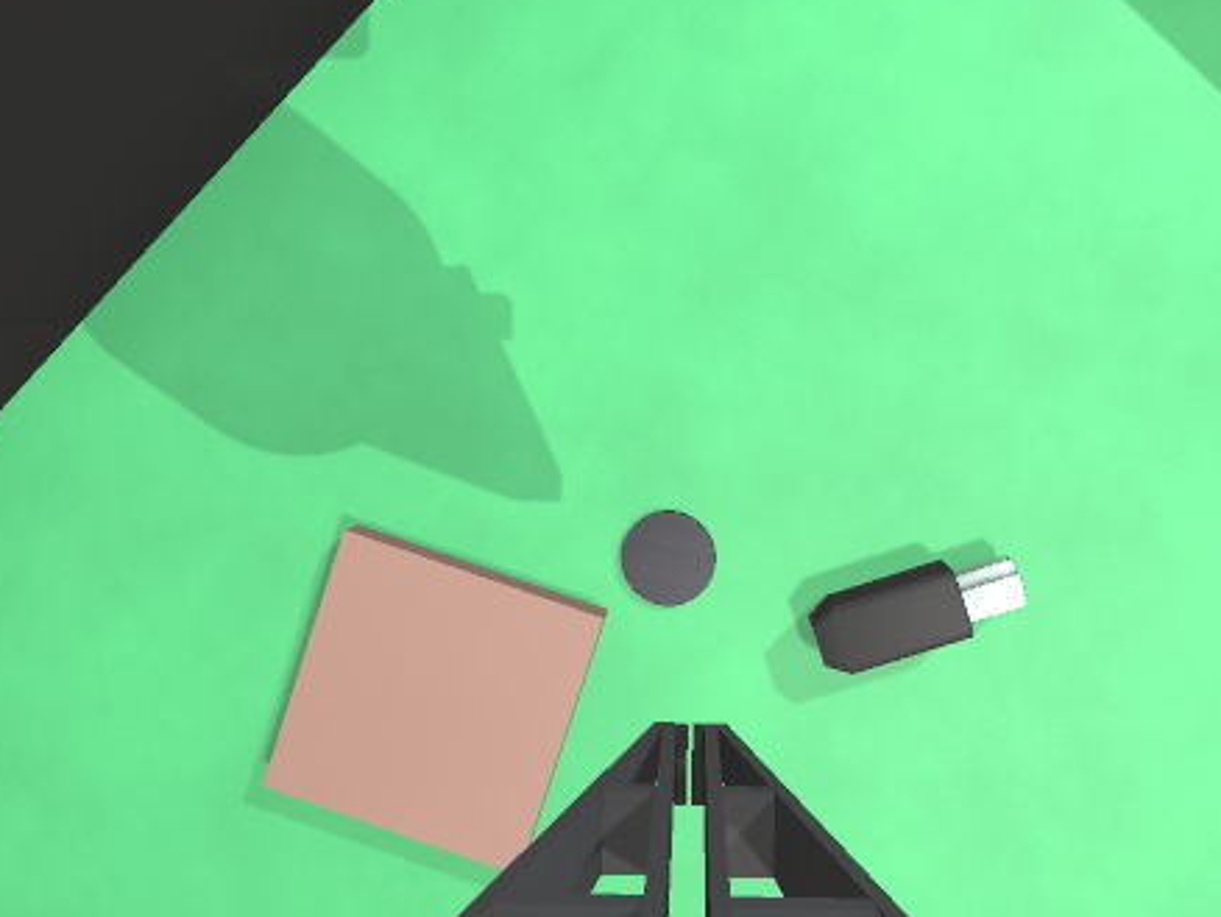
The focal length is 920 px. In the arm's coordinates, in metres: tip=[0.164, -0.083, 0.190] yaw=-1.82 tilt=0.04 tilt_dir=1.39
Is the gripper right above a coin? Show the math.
Coin: pixel (667, 558)
Where the gripper would land: (705, 604)
Gap right in the picture ≈ -0.010 m
Gap up in the picture ≈ 0.013 m
Picture right, in the arm's axes = (cos(yaw), sin(yaw)) = (cos(-1.82), sin(-1.82)) = (-0.247, -0.969)
Picture up, in the arm's axes = (-sin(yaw), cos(yaw)) = (0.969, -0.247)
Move = gap right * picture right + gap up * picture up = -0.010 * (-0.247, -0.969) + 0.013 * (0.969, -0.247) = (0.015, 0.006) m
Target = tip + move = (0.164, -0.083) + (0.015, 0.006) = (0.179, -0.077) m
Length of the move = sqrt(0.015^2 + 0.006^2) = 0.016 m
Lined up (within 0.02 m)? 0.016 < 0.02, so yes
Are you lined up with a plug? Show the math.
Plug: pixel (912, 611)
Where the gripper would land: (705, 604)
Gap right in the picture ≈ 0.051 m
Gap up in the picture ≈ 0.004 m
Picture right, in the arm's axes = (cos(yaw), sin(yaw)) = (cos(-1.82), sin(-1.82)) = (-0.247, -0.969)
Picture up, in the arm's axes = (-sin(yaw), cos(yaw)) = (0.969, -0.247)
Move = gap right * picture right + gap up * picture up = 0.051 * (-0.247, -0.969) + 0.004 * (0.969, -0.247) = (-0.009, -0.050) m
Target = tip + move = (0.164, -0.083) + (-0.009, -0.050) = (0.155, -0.133) m
Length of the move = sqrt((-0.009)^2 + (-0.050)^2) = 0.051 m
Lined up (within 0.02 m)? 0.051 >= 0.02, so no
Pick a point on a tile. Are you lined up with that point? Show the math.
Tile: pixel (433, 698)
Where the gripper would land: (705, 604)
Gap right in the picture ≈ -0.068 m
Gap up in the picture ≈ -0.024 m
Picture right, in the arm's axes = (cos(yaw), sin(yaw)) = (cos(-1.82), sin(-1.82)) = (-0.247, -0.969)
Picture up, in the arm's axes = (-sin(yaw), cos(yaw)) = (0.969, -0.247)
Move = gap right * picture right + gap up * picture up = -0.068 * (-0.247, -0.969) + (-0.024) * (0.969, -0.247) = (-0.006, 0.072) m
Target = tip + move = (0.164, -0.083) + (-0.006, 0.072) = (0.158, -0.011) m
Length of the move = sqrt((-0.006)^2 + 0.072^2) = 0.072 m
Lined up (within 0.02 m)? 0.072 >= 0.02, so no
